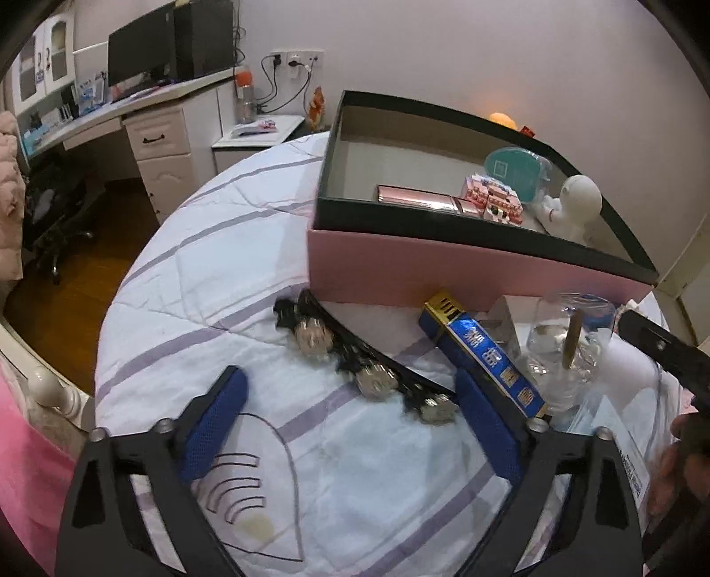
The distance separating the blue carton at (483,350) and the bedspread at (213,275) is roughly 142 millimeters.
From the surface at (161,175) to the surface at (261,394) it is 1131 millimeters.
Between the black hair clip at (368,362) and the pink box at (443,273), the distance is 54 millimeters.
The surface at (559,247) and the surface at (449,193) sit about 129 millimeters from each other.
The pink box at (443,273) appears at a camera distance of 122 millimeters.
